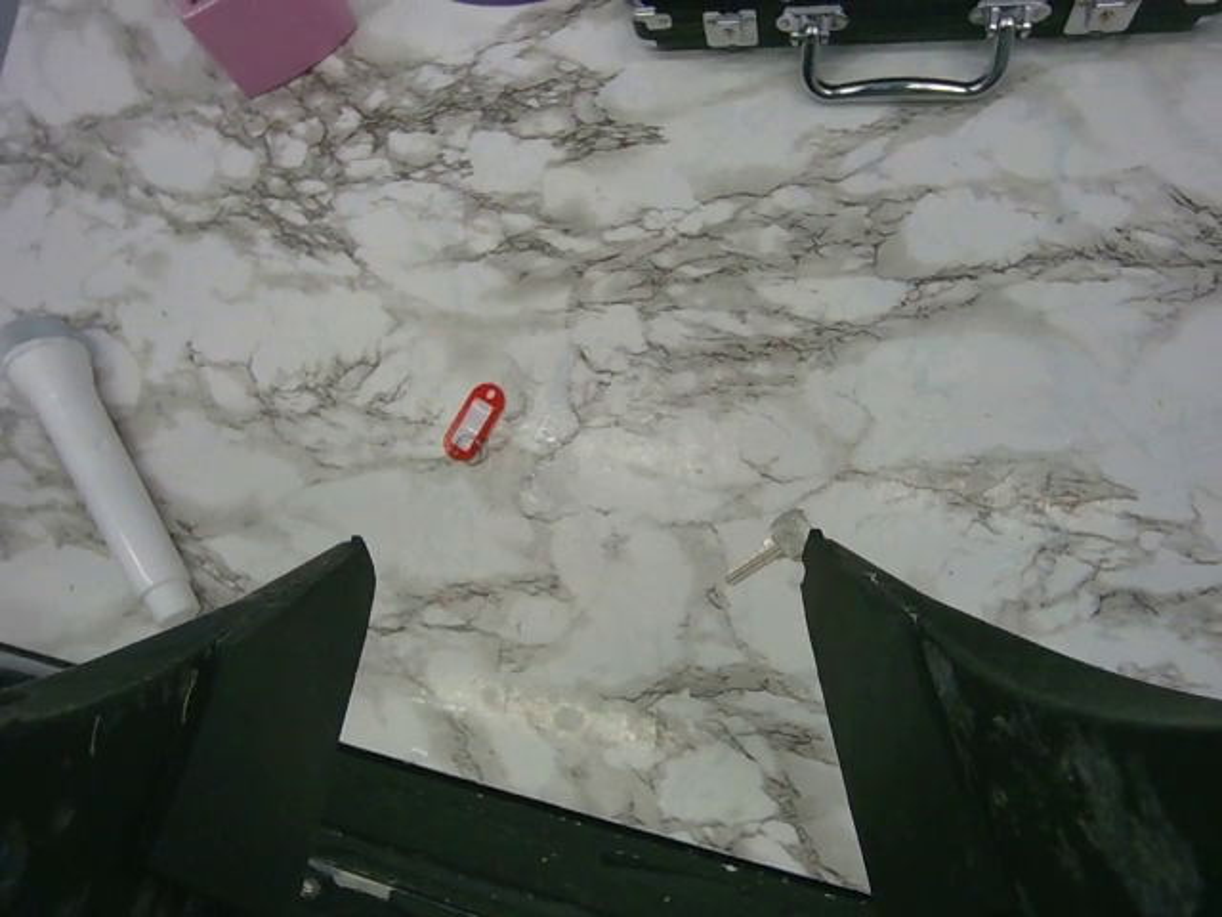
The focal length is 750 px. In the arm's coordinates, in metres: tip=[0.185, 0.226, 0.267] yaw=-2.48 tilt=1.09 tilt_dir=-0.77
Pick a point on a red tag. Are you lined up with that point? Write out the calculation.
Red tag: pixel (482, 411)
Spot straight below the gripper: (735, 593)
Error right in the image ≈ -0.141 m
Error up in the image ≈ 0.106 m
Image right, in the arm's axes = (cos(yaw), sin(yaw)) = (cos(-2.48), sin(-2.48)) = (-0.789, -0.614)
Image up, in the arm's axes = (-sin(yaw), cos(yaw)) = (0.614, -0.789)
Move = error right × image right + error up × image up = -0.141 × (-0.789, -0.614) + 0.106 × (0.614, -0.789) = (0.176, 0.003) m
Target = tip + move = (0.185, 0.226) + (0.176, 0.003) = (0.361, 0.229) m
Length of the move = √(0.176² + 0.003²) = 0.176 m
Lined up (within 0.02 m)? 0.176 ≥ 0.02, so no
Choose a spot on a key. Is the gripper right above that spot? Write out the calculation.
Key: pixel (791, 526)
Spot straight below the gripper: (735, 593)
Error right in the image ≈ 0.031 m
Error up in the image ≈ 0.033 m
Image right, in the arm's axes = (cos(yaw), sin(yaw)) = (cos(-2.48), sin(-2.48)) = (-0.789, -0.614)
Image up, in the arm's axes = (-sin(yaw), cos(yaw)) = (0.614, -0.789)
Move = error right × image right + error up × image up = 0.031 × (-0.789, -0.614) + 0.033 × (0.614, -0.789) = (-0.004, -0.045) m
Target = tip + move = (0.185, 0.226) + (-0.004, -0.045) = (0.181, 0.181) m
Length of the move = √((-0.004)² + (-0.045)²) = 0.045 m
Lined up (within 0.02 m)? 0.045 ≥ 0.02, so no
